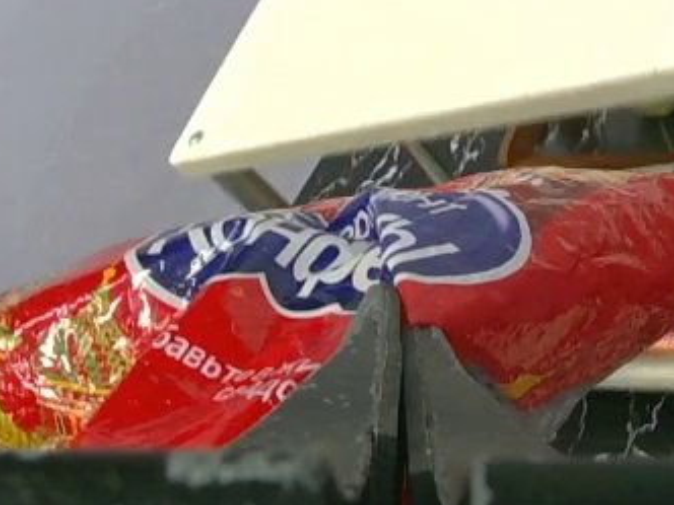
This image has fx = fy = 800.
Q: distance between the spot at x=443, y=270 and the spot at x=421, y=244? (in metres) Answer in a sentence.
The direct distance between the spot at x=443, y=270 and the spot at x=421, y=244 works out to 0.010 m.
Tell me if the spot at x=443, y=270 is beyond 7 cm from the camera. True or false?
true
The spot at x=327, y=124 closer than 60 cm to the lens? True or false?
true
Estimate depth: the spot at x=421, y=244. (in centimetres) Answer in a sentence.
Seen from the camera, the spot at x=421, y=244 lies at a depth of 15.0 cm.
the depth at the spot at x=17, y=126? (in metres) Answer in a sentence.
Looking through the camera, the spot at x=17, y=126 is about 0.867 m away.
